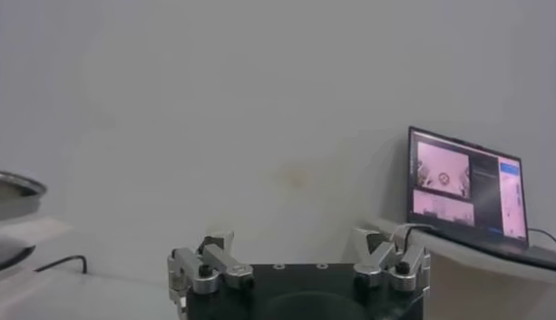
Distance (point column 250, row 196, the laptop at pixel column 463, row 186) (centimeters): 52.2
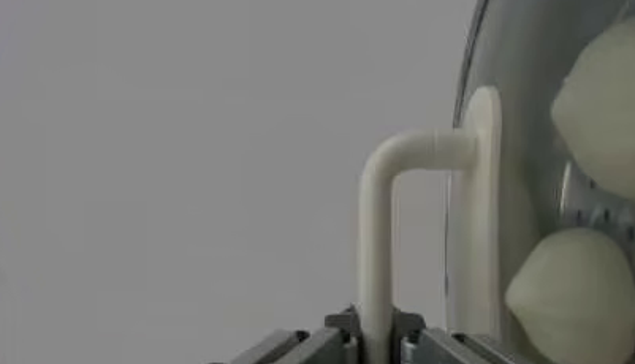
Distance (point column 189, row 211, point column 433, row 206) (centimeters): 24.7
